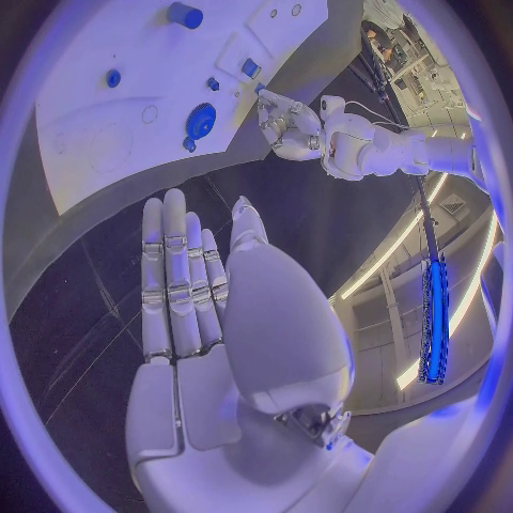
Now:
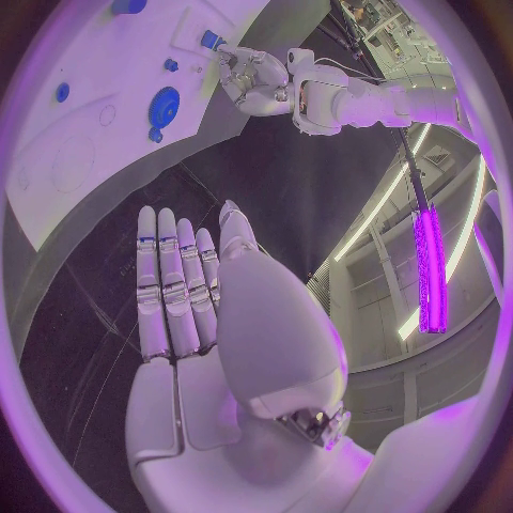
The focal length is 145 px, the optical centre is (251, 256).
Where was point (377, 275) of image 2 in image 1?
[383, 319]
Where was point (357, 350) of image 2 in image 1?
[353, 393]
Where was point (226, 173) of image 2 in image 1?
[246, 193]
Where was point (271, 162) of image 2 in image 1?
[291, 191]
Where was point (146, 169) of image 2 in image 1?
[176, 173]
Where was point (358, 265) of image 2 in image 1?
[364, 307]
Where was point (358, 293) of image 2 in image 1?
[361, 335]
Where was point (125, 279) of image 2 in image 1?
[135, 268]
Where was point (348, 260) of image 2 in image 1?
[355, 300]
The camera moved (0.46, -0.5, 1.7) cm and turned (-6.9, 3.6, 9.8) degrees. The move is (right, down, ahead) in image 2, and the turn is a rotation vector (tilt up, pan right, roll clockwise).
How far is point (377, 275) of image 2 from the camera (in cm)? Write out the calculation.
Same point in image 1: (383, 319)
Lens distortion: too large to triangulate
Depth ≈ 202.6 cm
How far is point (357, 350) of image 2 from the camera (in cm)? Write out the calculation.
Same point in image 1: (353, 393)
Lens distortion: too large to triangulate
Depth ≈ 173.5 cm
